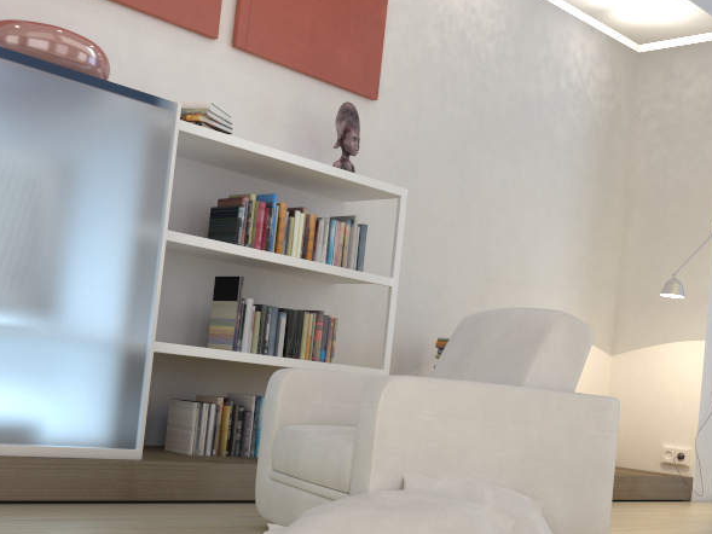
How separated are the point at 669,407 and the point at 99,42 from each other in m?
4.60

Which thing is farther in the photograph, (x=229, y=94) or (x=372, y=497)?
(x=229, y=94)

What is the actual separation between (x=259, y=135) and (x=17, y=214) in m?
1.86

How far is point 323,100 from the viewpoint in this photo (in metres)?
5.71

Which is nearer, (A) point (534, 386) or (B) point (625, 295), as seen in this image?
(A) point (534, 386)

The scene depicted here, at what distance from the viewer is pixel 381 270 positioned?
19.7 feet

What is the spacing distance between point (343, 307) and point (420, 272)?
65 cm

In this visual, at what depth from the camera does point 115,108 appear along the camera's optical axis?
4024mm

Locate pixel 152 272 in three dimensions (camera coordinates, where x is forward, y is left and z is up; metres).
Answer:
(4.13, 0.78, -0.02)

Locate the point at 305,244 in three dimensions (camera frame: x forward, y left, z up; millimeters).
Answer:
(5102, 241, 104)

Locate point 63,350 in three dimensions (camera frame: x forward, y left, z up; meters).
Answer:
(3.85, 1.06, -0.30)

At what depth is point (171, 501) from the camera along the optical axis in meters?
4.19

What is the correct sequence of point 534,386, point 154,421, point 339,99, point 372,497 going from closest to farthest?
point 372,497 < point 534,386 < point 154,421 < point 339,99

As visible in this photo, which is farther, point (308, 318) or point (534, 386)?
point (308, 318)

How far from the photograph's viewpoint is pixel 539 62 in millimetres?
7090

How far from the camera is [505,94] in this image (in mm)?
6835

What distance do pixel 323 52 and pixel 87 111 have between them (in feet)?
6.50

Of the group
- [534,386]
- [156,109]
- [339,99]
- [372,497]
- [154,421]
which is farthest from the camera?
[339,99]

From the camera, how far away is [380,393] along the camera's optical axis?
3025mm

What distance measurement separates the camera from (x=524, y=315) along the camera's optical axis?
3620mm

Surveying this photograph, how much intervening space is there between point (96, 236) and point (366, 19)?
8.23 ft

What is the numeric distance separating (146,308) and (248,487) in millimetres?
889

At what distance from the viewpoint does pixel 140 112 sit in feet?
13.5
